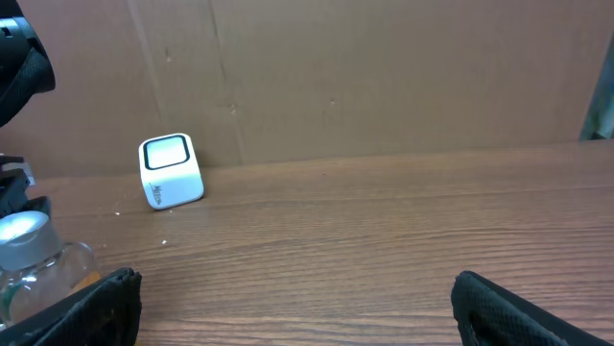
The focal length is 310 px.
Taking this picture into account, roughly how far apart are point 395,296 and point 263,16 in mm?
470

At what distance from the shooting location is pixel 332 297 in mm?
315

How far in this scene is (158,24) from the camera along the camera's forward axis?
21.24 inches

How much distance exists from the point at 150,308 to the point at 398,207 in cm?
33.8

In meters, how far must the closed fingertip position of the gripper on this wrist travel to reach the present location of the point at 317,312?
0.230

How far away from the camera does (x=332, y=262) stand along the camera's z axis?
14.23 inches

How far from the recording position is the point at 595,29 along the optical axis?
502 mm

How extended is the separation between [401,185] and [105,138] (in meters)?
0.602

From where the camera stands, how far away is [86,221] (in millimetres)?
501

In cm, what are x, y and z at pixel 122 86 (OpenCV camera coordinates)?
(-35.1, -16.3, 59.6)

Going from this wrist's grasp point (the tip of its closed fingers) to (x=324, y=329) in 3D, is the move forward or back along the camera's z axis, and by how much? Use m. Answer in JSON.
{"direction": "forward", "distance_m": 0.190}

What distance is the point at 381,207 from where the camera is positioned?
0.455 meters

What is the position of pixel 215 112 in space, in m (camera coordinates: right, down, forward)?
(-0.173, -0.114, 0.606)

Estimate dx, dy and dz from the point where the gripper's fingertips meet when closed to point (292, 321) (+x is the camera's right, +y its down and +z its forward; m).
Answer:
(-0.011, 0.108, 0.201)

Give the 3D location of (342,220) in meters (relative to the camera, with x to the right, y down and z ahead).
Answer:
(0.053, 0.068, 0.435)

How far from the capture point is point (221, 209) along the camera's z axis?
1.626 feet

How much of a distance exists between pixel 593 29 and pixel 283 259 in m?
0.611

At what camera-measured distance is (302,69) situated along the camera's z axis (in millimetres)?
559

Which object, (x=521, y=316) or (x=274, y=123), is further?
(x=274, y=123)

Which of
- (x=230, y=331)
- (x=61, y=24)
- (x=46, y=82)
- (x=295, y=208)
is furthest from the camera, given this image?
(x=61, y=24)

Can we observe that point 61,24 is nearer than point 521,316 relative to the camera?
No

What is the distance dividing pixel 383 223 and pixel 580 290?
0.673ft

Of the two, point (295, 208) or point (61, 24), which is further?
point (61, 24)

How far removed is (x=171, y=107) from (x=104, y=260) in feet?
1.035

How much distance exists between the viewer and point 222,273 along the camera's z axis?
1.192 ft

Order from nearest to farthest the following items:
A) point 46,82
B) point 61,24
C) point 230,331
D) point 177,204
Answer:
1. point 46,82
2. point 230,331
3. point 177,204
4. point 61,24

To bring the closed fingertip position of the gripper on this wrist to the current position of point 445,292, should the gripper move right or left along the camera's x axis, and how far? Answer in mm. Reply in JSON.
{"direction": "right", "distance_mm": 140}
